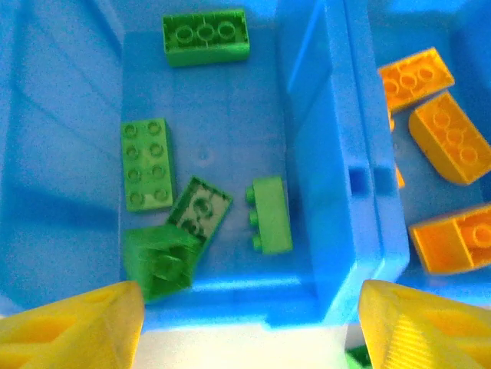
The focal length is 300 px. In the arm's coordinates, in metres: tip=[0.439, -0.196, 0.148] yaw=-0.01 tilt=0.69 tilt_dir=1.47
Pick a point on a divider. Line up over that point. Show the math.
Divider: at (322, 153)
Going straight down, the gripper lands at: (238, 275)
Offset right in the picture ~ 0.037 m
Offset up in the picture ~ 0.060 m
Picture right, in the arm's axes = (cos(yaw), sin(yaw)) = (cos(-0.01), sin(-0.01)) = (1.000, -0.010)
Picture up, in the arm's axes = (-sin(yaw), cos(yaw)) = (0.010, 1.000)
Move = offset right * picture right + offset up * picture up = 0.037 * (1.000, -0.010) + 0.060 * (0.010, 1.000) = (0.038, 0.060) m
Goal = tip + move = (0.439, -0.196) + (0.038, 0.060) = (0.477, -0.136) m
Length of the move = sqrt(0.038**2 + 0.060**2) = 0.071 m
Lined up already (within 0.02 m)? 0.071 >= 0.02, so no
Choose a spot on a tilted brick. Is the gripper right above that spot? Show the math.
Tilted brick: at (157, 261)
Going straight down, the gripper lands at: (238, 275)
Offset right in the picture ~ -0.047 m
Offset up in the picture ~ 0.011 m
Picture right, in the arm's axes = (cos(yaw), sin(yaw)) = (cos(-0.01), sin(-0.01)) = (1.000, -0.010)
Picture up, in the arm's axes = (-sin(yaw), cos(yaw)) = (0.010, 1.000)
Move = offset right * picture right + offset up * picture up = -0.047 * (1.000, -0.010) + 0.011 * (0.010, 1.000) = (-0.047, 0.011) m
Goal = tip + move = (0.439, -0.196) + (-0.047, 0.011) = (0.392, -0.185) m
Length of the move = sqrt((-0.047)**2 + 0.011**2) = 0.048 m
Lined up (within 0.02 m)? 0.048 >= 0.02, so no
